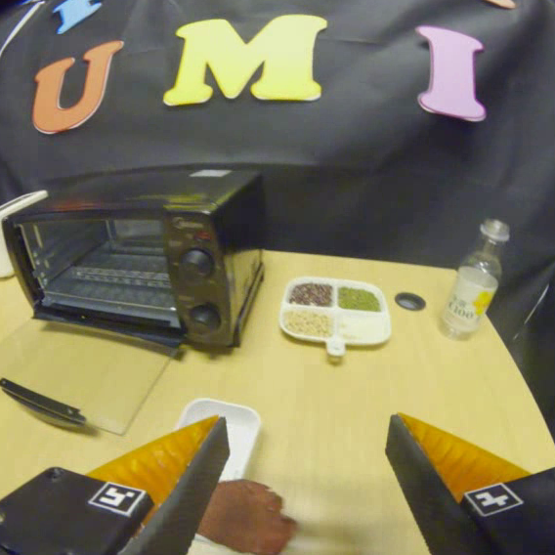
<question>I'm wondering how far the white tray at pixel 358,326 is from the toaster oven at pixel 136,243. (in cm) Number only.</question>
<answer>42.1</answer>
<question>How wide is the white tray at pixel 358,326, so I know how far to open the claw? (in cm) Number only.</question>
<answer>15.3</answer>
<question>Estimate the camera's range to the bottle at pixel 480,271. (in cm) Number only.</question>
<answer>36.1</answer>
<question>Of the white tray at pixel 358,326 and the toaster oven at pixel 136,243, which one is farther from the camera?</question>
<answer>toaster oven</answer>
